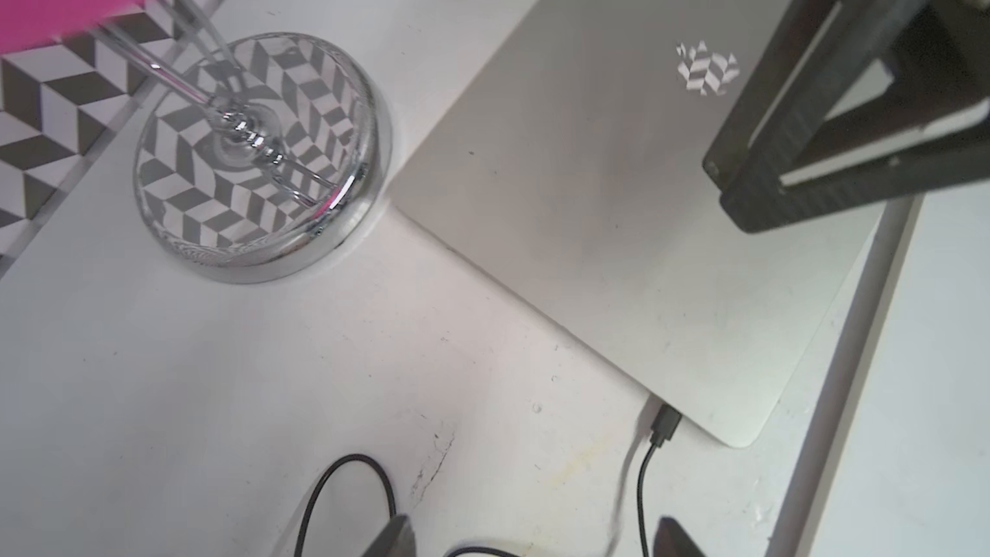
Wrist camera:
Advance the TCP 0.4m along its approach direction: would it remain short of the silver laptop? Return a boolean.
False
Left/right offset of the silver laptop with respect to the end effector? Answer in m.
0.027m to the right
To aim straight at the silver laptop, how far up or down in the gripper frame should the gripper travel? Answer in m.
0.023m up
